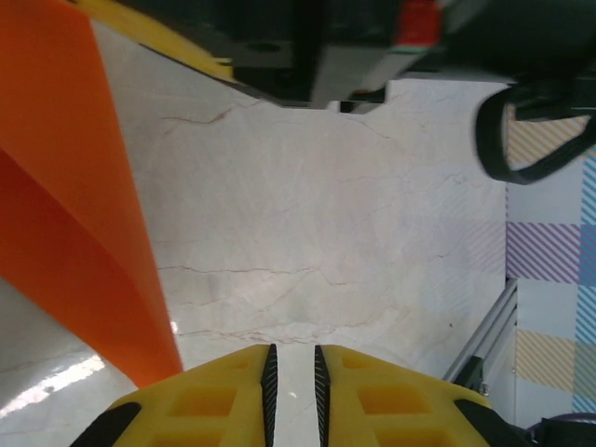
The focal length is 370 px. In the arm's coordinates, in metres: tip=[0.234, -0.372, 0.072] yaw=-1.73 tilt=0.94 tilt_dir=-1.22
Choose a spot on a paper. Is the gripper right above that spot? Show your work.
Paper: at (65, 214)
Spot straight below the gripper: (176, 322)
Error right in the image ~ -0.034 m
Error up in the image ~ 0.038 m
Image right, in the arm's axes = (cos(yaw), sin(yaw)) = (cos(-1.73), sin(-1.73)) = (-0.159, -0.987)
Image up, in the arm's axes = (-sin(yaw), cos(yaw)) = (0.987, -0.159)
Move = error right * image right + error up * image up = -0.034 * (-0.159, -0.987) + 0.038 * (0.987, -0.159) = (0.043, 0.028) m
Goal = tip + move = (0.234, -0.372) + (0.043, 0.028) = (0.277, -0.344) m
Distance to move = sqrt(0.043**2 + 0.028**2) = 0.051 m
Lined up (within 0.02 m)? 0.051 >= 0.02, so no
